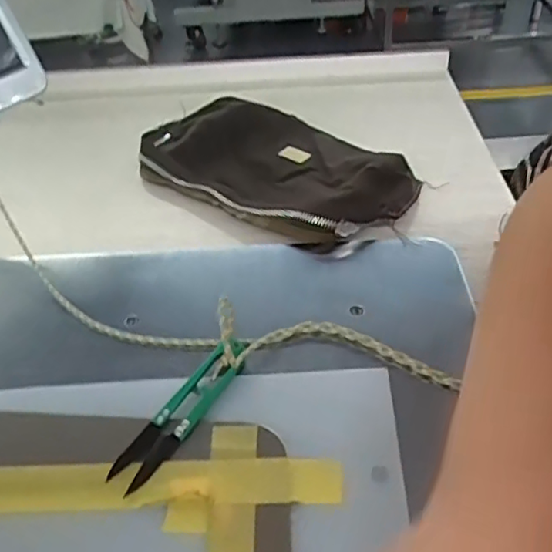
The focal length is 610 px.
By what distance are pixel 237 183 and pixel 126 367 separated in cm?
21.6

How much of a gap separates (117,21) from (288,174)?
75.72 inches

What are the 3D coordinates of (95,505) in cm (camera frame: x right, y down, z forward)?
(-9.1, 11.6, 31.4)

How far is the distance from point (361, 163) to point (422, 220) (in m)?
0.076

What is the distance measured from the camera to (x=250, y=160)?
560mm

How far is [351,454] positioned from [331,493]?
0.086ft

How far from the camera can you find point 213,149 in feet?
1.845

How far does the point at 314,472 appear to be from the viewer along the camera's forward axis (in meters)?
0.322

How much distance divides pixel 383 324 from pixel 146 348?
15.3 cm

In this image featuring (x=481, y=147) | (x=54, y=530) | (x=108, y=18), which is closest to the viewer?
(x=54, y=530)

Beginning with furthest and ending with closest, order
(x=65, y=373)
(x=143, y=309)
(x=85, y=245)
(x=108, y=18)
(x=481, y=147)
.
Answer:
(x=108, y=18) → (x=481, y=147) → (x=85, y=245) → (x=143, y=309) → (x=65, y=373)

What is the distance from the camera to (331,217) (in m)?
0.447

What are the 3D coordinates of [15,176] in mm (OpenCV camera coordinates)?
(-255, -98, 600)

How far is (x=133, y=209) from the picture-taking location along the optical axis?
0.543 meters

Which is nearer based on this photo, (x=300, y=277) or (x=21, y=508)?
(x=21, y=508)

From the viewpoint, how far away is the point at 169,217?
0.519m

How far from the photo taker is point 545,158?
717mm

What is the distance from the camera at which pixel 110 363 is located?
0.382 meters

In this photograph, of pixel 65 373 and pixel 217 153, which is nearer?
pixel 65 373

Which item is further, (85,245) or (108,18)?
(108,18)

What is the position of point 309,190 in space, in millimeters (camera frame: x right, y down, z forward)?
(27, -69, 488)

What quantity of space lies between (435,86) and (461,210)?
22.8 cm

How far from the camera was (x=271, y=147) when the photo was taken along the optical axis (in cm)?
57.0
